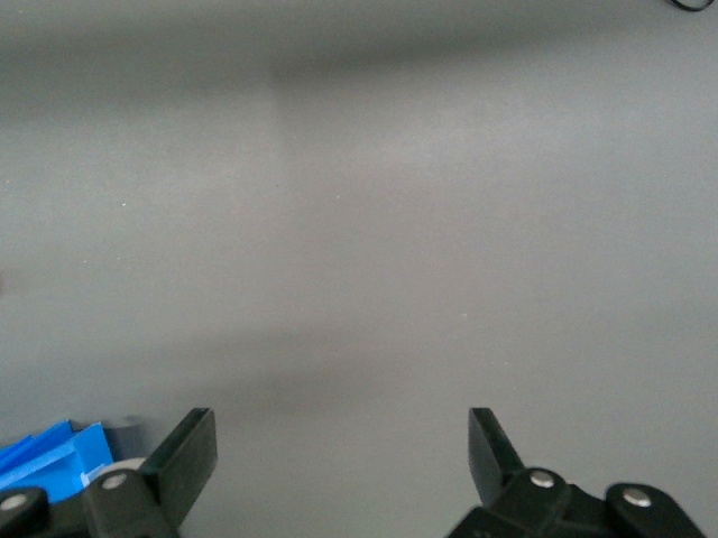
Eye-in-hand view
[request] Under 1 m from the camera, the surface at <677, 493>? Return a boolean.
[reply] True
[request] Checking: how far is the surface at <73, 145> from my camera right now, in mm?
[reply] Estimated at 532 mm.
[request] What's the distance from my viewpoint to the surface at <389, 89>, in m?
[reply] It's roughly 0.515 m from the lens.
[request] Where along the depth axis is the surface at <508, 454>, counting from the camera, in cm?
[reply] Close to 11.7 cm.
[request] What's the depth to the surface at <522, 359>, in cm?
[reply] That's 56.7 cm.
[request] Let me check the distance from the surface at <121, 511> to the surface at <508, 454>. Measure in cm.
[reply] Approximately 9.4 cm.
